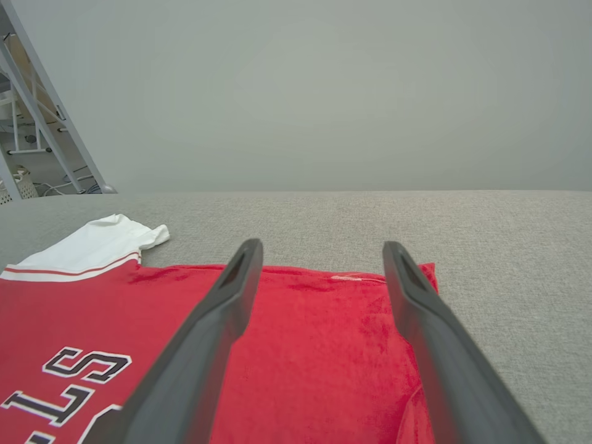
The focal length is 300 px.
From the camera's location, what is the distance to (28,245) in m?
0.393

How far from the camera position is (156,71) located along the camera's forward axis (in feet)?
1.968

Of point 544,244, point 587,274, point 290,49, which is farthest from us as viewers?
point 290,49

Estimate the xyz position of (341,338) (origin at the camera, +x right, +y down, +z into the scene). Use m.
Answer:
(0.034, 0.085, 0.219)

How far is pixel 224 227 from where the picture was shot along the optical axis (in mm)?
364

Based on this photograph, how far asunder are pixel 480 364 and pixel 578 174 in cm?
67.2

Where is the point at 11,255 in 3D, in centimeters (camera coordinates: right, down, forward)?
(-35.1, 4.2, 37.7)

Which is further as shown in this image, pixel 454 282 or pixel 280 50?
pixel 280 50

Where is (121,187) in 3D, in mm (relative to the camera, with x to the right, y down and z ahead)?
(-470, -92, 832)

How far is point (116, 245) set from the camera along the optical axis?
1.150 feet

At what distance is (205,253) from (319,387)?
186 mm

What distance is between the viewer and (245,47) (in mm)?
530

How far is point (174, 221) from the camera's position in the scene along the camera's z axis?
0.393 metres

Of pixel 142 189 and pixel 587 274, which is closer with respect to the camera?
pixel 587 274

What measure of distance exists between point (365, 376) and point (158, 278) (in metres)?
0.209

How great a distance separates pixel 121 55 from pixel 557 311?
30.38 inches

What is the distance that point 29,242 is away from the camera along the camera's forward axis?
15.67 inches

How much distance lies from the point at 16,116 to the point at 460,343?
2906 mm

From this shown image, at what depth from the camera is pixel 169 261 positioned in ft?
1.056

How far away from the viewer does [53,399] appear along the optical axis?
212 mm

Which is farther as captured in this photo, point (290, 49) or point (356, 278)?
point (290, 49)

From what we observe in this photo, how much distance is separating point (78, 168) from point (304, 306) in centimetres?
198.9

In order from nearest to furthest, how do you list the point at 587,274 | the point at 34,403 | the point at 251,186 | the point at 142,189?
the point at 34,403, the point at 587,274, the point at 251,186, the point at 142,189
